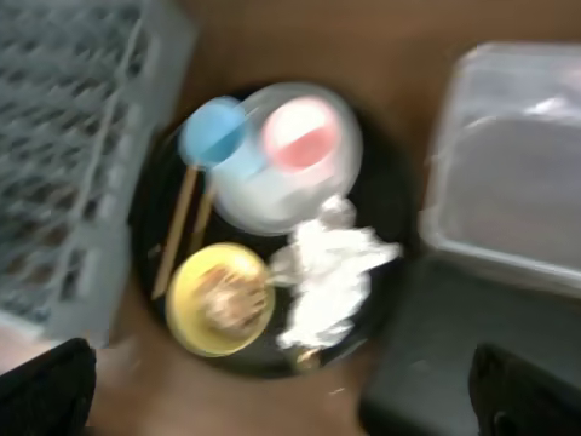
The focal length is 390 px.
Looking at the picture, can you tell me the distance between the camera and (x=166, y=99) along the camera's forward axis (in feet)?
1.821

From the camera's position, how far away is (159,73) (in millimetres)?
532

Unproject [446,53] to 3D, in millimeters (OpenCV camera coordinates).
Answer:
(190, -201, 482)

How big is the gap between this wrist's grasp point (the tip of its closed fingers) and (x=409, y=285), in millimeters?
366

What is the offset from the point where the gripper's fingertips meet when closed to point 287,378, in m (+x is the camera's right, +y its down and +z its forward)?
(-0.001, 0.148, 0.353)

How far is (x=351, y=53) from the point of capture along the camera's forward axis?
0.515 metres

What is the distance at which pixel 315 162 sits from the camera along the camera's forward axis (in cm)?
40.0

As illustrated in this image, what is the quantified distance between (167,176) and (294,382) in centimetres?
31.5

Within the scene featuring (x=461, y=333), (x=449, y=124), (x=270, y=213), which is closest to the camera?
(x=449, y=124)

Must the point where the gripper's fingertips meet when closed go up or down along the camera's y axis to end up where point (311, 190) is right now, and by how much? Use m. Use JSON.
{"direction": "up", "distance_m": 0.068}

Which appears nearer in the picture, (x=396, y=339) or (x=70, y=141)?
(x=396, y=339)

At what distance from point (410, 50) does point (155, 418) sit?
557 millimetres

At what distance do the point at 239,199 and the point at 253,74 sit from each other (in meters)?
0.182

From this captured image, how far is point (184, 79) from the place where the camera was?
1.889ft

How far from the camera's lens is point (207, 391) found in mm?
468

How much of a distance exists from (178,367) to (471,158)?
42.7cm

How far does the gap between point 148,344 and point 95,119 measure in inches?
12.65

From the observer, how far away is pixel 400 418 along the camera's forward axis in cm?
41.1

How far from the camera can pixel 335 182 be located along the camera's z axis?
1.560ft

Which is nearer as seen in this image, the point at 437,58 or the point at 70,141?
the point at 437,58

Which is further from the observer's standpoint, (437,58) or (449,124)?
(437,58)

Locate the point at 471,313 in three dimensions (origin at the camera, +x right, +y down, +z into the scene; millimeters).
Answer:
(189, 99, 414)

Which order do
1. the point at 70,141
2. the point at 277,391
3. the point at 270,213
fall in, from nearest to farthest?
the point at 277,391, the point at 270,213, the point at 70,141

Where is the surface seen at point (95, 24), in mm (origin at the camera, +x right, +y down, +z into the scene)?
(-294, -291, 578)

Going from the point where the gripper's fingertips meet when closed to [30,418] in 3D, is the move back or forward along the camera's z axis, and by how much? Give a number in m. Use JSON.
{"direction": "back", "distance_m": 0.023}

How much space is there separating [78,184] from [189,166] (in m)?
0.159

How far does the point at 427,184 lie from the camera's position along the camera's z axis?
1.481 feet
